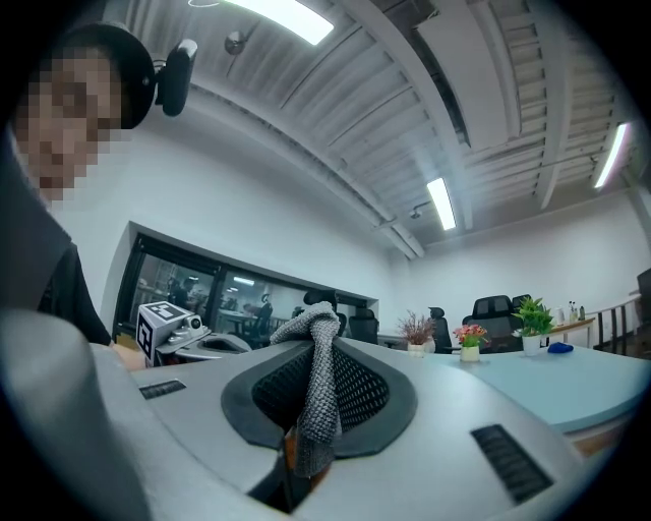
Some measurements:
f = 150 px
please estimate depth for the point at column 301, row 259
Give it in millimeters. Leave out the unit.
2162

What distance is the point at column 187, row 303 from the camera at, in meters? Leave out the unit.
1.331

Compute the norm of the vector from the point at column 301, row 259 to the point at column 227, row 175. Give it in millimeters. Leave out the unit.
1508

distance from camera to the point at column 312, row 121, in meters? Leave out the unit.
1.618

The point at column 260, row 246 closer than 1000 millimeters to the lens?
No.

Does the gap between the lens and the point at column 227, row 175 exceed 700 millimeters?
Yes.

